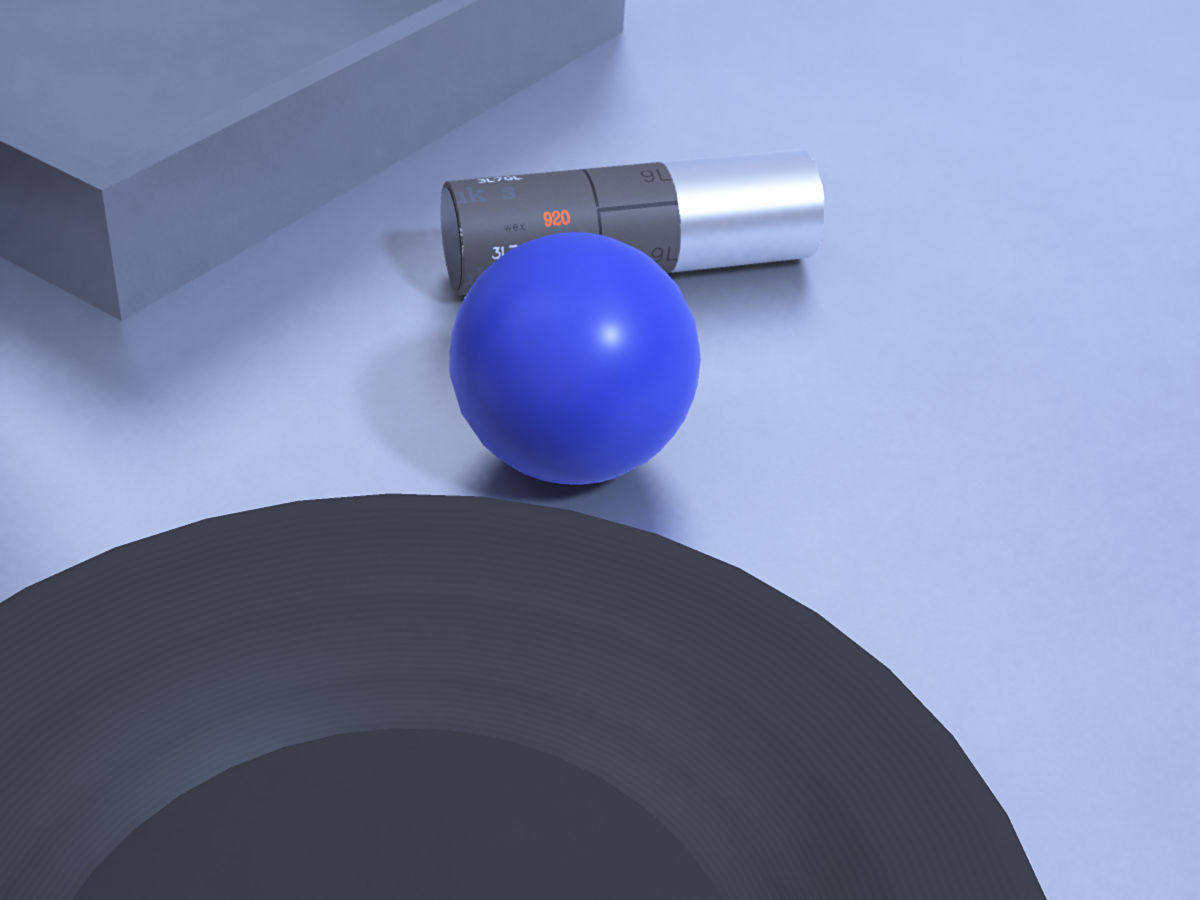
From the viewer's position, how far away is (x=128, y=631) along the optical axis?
0.226m

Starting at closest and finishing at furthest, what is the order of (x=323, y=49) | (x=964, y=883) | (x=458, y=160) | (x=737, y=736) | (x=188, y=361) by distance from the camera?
(x=964, y=883) → (x=737, y=736) → (x=188, y=361) → (x=458, y=160) → (x=323, y=49)

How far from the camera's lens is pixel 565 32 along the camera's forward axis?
38.5cm

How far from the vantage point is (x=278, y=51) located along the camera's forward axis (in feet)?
1.254

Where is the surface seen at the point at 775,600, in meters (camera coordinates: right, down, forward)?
(0.024, 0.021, 0.232)

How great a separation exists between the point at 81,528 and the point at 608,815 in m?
0.098

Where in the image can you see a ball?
(574, 358)

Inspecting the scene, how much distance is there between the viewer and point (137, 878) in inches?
8.15

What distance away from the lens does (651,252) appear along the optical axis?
1.025 feet

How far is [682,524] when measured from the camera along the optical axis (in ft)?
0.883

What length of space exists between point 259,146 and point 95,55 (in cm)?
8.4

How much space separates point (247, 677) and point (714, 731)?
2.48 inches

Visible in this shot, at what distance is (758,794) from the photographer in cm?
21.6

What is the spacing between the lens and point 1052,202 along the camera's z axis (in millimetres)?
355

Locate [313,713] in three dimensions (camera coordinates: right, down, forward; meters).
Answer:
(-0.038, 0.035, 0.227)

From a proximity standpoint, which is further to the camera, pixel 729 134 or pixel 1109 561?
pixel 729 134

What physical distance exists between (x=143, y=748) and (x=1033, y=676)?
12.6cm

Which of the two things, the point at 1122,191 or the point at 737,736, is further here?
the point at 1122,191
